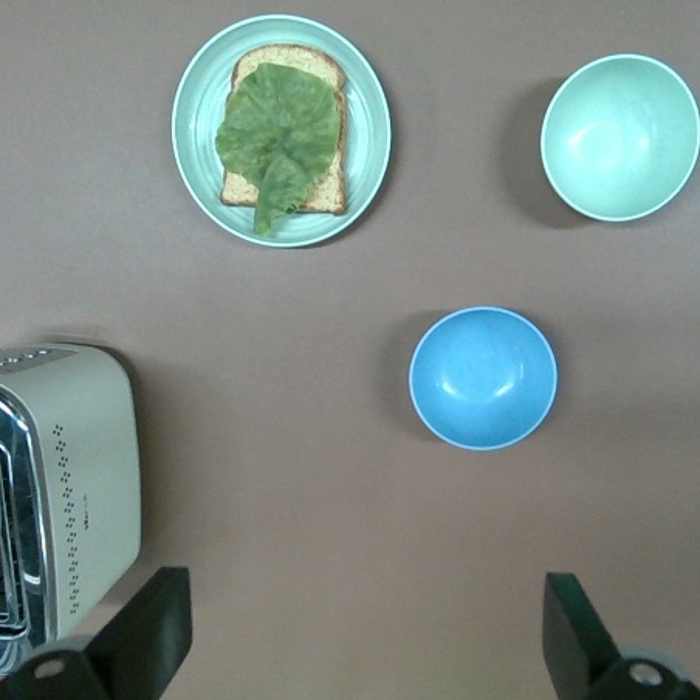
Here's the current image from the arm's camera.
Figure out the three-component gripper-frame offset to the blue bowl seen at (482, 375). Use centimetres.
right 8.6 cm, then up 2.7 cm, then forward 43.9 cm

